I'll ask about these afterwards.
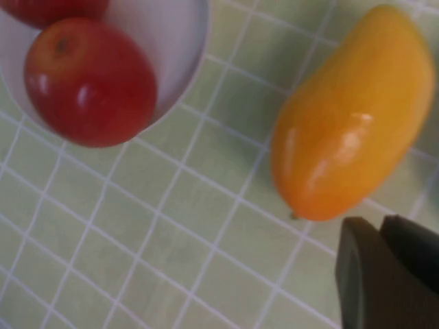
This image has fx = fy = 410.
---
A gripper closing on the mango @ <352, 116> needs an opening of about 6.3cm.
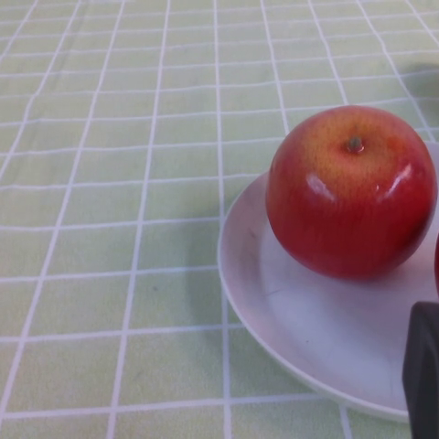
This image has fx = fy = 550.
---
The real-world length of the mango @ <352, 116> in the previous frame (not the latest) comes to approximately 10.6cm.
